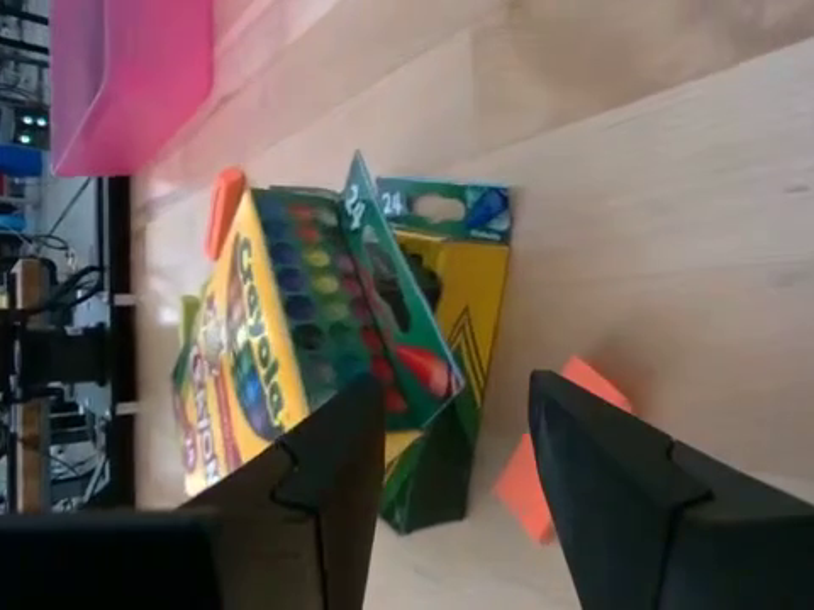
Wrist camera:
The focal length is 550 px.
Robot, how far up or down in your own frame do you need to shift to line up with the pink tray seen at (133, 44)?

3.3 inches up

Approach-axis distance from fingertips to the orange eraser seen at (219, 209), please.

9.4 inches

How much do the fingers need to go left or right to get in line with the pink tray seen at (133, 44)?

7.1 inches to the left

